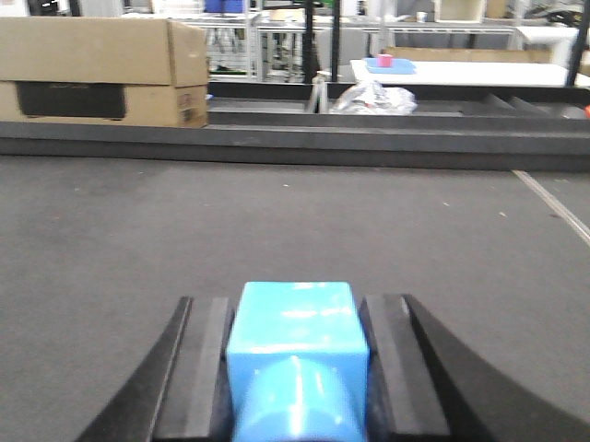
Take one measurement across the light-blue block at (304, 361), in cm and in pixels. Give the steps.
True span ~ 2.7 cm
Opposite edges: (227, 361), (367, 361)
Apparent span = 367 - 227 = 140 px
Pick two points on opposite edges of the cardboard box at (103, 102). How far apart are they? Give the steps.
True span ~ 8.4 cm
Opposite edges: (103, 123), (104, 84)
Apparent span = sqrt((104 - 103)**2 + (123 - 84)**2) = 39 px
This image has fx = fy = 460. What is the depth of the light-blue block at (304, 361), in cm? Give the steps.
Distance = focal length * true span / apparent span = 460 * 2.7 / 140 = 8.9 cm
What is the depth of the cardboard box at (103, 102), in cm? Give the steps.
Distance = focal length * true span / apparent span = 460 * 8.4 / 39 = 99.1 cm
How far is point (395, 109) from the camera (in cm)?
157.1
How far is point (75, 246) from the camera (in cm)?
69.9
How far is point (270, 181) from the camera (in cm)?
91.1
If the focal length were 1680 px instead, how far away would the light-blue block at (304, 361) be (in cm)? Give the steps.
Distance = focal length * true span / apparent span = 1680 * 2.7 / 140 = 32.4 cm
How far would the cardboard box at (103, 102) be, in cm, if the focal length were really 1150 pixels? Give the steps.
Distance = focal length * true span / apparent span = 1150 * 8.4 / 39 = 247.7 cm
